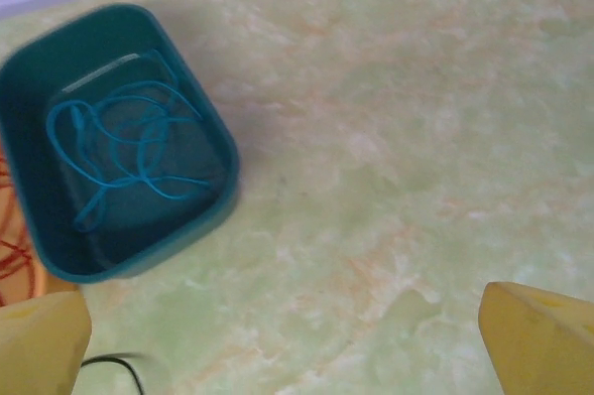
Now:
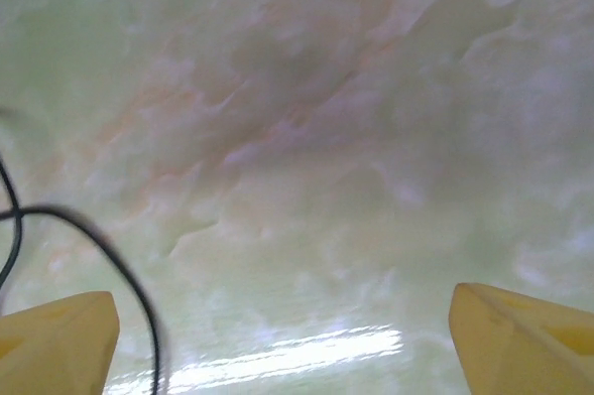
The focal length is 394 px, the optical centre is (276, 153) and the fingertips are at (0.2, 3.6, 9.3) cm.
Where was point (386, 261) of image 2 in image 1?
out of view
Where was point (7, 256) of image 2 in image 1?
out of view
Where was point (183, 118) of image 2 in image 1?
[250, 367]
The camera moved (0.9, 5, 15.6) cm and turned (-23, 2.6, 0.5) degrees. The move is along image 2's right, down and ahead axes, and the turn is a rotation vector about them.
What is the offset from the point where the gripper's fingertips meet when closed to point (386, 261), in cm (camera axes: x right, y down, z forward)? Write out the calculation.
Match in image 1: out of view, so can't triangulate
Estimated depth ≈ 17.0 cm
Right of the camera = (x − centre x) × depth / focal length = (386 − 276) × 17.0 / 394 = 4.7 cm
Down from the camera = (y − centre y) × depth / focal length = (261 − 153) × 17.0 / 394 = 4.7 cm
From the fingertips = (right, down, depth) − fingertips = (4.7, 4.7, 17.0) − (0.2, 3.6, 9.3) = (4.5, 1.1, 7.7) cm
Would closing now pinch that exact spot? no
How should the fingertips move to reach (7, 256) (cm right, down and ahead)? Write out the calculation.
Match in image 1: out of view, so can't triangulate
Estimated depth ≈ 18.2 cm
Right of the camera ≈ -12.6 cm
Down from the camera ≈ 4.8 cm
From the fingertips = (right, down, depth) − fingertips = (-12.6, 4.8, 18.2) − (0.2, 3.6, 9.3) = (-12.8, 1.2, 8.9) cm
Would closing now pinch that exact spot? no
